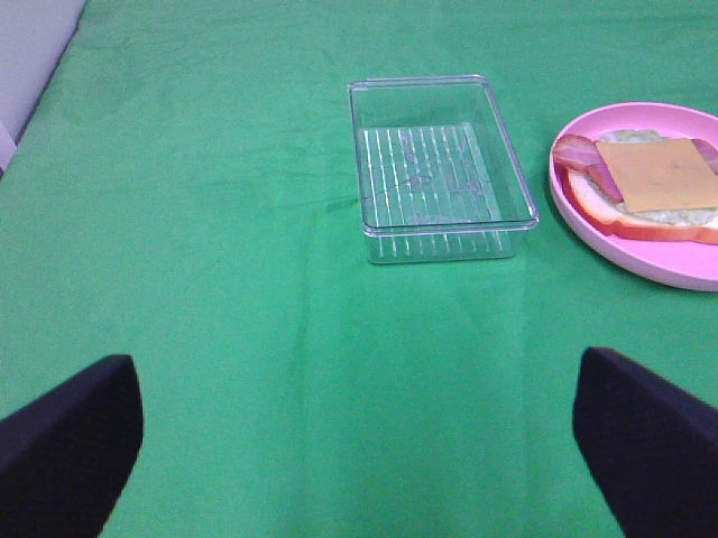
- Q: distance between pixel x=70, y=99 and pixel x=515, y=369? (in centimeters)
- Just about 51.7 cm.
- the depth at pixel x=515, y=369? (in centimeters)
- Roughly 39.0 cm.
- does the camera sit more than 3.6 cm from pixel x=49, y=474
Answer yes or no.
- Yes
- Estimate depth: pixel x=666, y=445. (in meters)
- About 0.091 m.
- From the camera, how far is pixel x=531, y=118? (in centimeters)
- Its depth is about 57.0 cm.
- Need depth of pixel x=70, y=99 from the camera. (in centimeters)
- The camera is 58.7 cm from pixel x=70, y=99.
